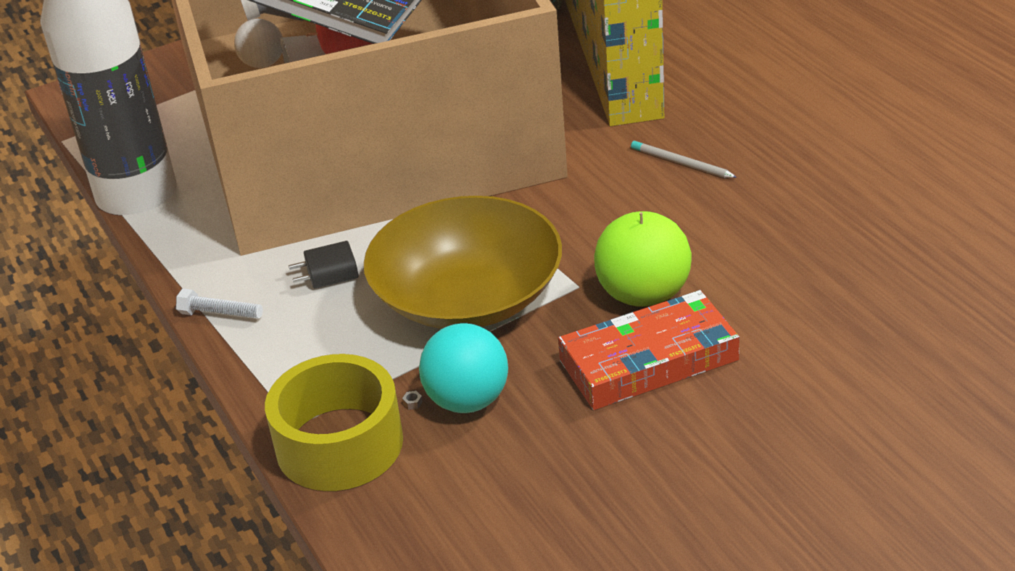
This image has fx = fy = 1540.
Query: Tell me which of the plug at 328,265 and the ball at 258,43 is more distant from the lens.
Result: The ball.
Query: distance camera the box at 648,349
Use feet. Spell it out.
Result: Four feet.
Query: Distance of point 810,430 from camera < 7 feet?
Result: Yes.
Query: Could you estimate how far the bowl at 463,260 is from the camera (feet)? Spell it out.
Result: Four feet.
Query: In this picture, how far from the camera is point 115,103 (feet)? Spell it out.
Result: Four feet.
